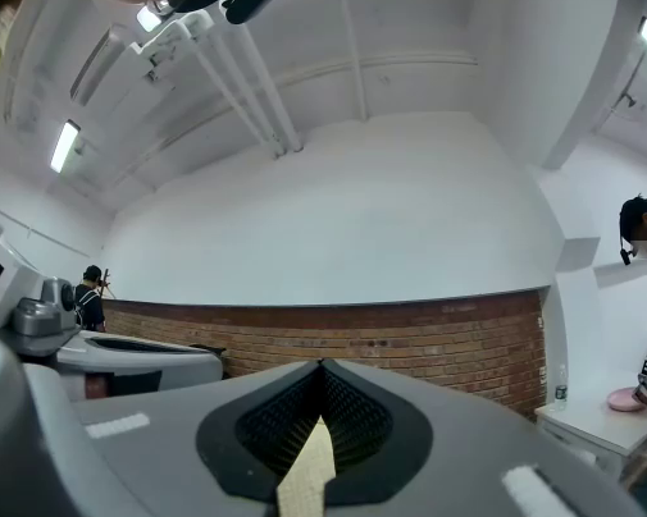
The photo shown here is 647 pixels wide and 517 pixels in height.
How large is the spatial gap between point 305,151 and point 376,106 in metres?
0.761

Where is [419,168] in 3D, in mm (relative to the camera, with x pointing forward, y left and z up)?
(1215, -673, 640)

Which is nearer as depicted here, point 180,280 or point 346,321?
point 346,321

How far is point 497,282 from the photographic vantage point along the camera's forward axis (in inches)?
33.25

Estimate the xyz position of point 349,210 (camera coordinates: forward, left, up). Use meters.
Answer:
(1.235, -0.166, 0.314)

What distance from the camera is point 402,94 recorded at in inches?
51.55

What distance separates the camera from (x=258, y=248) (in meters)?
1.323

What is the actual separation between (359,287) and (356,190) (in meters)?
0.671

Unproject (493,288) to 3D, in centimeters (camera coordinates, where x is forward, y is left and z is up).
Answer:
(84.3, -92.8, -15.5)

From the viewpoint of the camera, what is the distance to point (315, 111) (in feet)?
5.003

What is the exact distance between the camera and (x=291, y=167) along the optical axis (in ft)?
5.038

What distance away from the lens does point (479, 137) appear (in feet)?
3.871

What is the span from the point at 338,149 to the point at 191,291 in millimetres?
1670

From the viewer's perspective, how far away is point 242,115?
1218mm

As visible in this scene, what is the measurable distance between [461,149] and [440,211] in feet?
2.156

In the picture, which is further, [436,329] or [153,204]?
[153,204]

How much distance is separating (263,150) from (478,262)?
201.6 centimetres

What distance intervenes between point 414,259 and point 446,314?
0.381 metres

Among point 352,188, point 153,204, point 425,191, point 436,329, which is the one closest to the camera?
point 436,329

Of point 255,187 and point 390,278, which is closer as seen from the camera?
point 390,278

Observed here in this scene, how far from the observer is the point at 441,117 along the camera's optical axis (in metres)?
1.351

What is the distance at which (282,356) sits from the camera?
1.153 metres

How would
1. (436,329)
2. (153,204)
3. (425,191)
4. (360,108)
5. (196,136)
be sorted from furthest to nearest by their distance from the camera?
(153,204) > (196,136) > (360,108) > (425,191) > (436,329)
